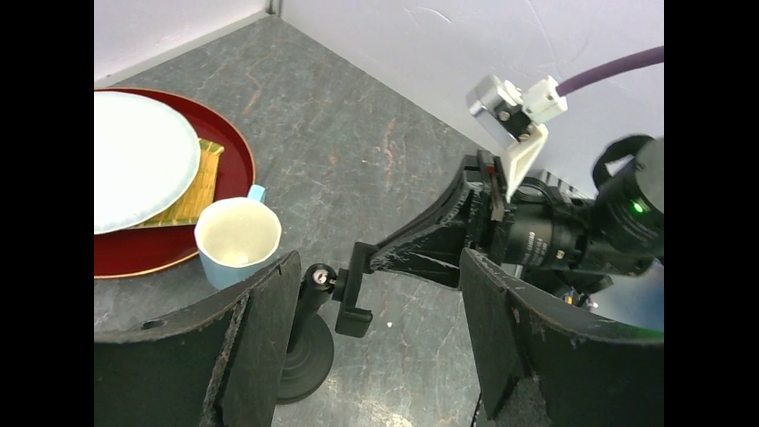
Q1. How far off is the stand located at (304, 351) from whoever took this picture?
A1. About 40.3 centimetres.

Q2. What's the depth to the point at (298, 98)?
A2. About 65.3 centimetres.

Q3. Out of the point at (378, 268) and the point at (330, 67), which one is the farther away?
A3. The point at (330, 67).

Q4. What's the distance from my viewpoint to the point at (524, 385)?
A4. About 8.1 centimetres.

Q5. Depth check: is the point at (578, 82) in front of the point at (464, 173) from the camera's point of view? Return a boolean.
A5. True

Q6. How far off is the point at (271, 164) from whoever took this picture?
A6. About 55.2 centimetres.

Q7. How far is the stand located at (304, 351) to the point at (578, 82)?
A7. About 37.3 centimetres.

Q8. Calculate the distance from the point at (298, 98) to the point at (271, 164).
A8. About 17.2 centimetres.

